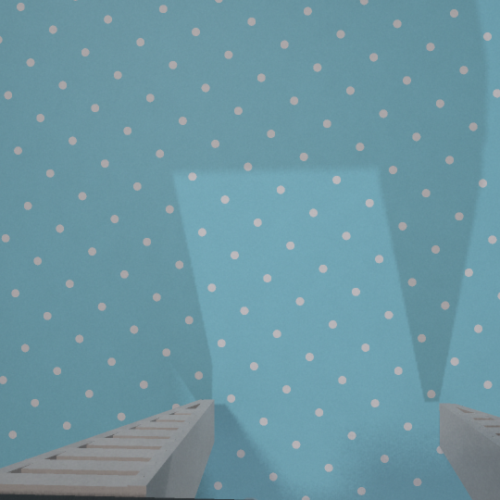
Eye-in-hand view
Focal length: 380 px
claw alignment to the surface at <405, 368> = Right: 3 centimeters; up: 2 centimeters
the surface at <166, 229> distance from viewpoint = 13 centimeters
hand lateral shift for the surface at <166, 229> = Left: 5 centimeters
